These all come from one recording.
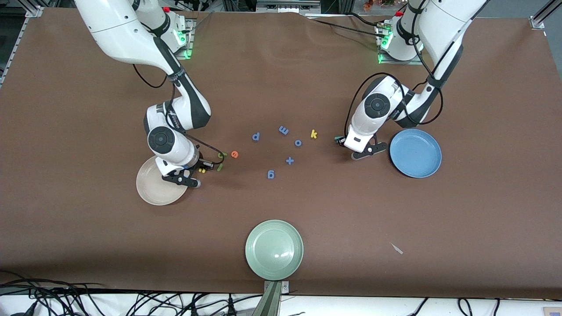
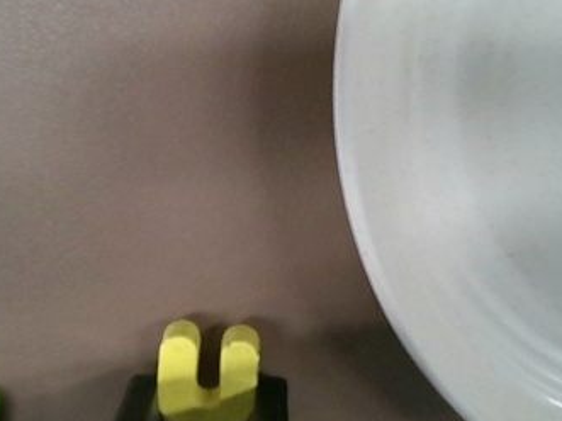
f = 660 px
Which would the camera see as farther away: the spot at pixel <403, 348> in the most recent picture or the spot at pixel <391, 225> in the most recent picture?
The spot at pixel <403, 348> in the most recent picture.
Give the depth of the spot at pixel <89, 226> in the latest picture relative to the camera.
15.4 cm.
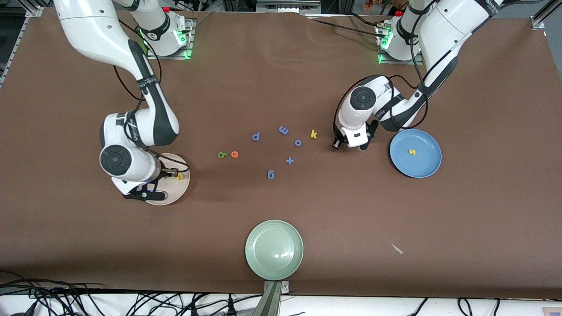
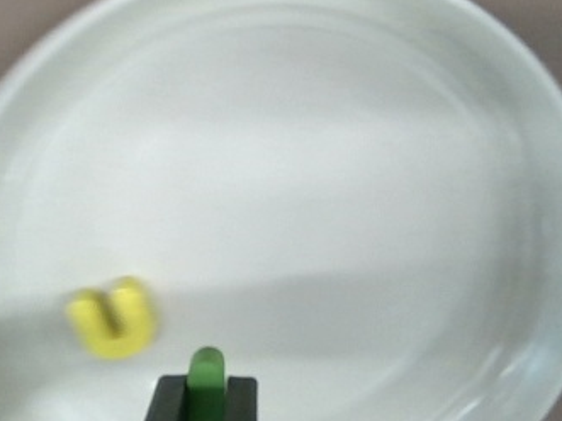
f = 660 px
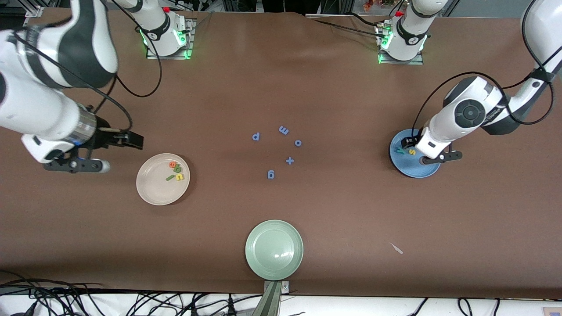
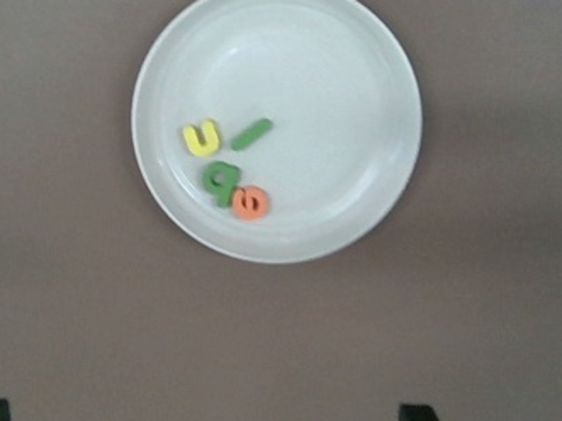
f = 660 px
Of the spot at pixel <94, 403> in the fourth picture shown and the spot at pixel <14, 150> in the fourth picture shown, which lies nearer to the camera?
The spot at pixel <14, 150> in the fourth picture shown.
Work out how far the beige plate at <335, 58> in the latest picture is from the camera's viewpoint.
45.6 cm.
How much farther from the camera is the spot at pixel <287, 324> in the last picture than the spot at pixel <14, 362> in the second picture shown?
36.0 cm.
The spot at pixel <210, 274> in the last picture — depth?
50.9 cm.
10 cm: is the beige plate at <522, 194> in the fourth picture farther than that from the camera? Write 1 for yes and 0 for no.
1
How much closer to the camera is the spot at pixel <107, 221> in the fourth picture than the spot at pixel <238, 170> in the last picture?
27.6 cm.
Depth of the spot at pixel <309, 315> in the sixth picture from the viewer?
52.0 cm.
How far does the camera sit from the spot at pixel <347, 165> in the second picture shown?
12.3 cm.
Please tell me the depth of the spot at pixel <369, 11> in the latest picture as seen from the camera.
45.2 cm.
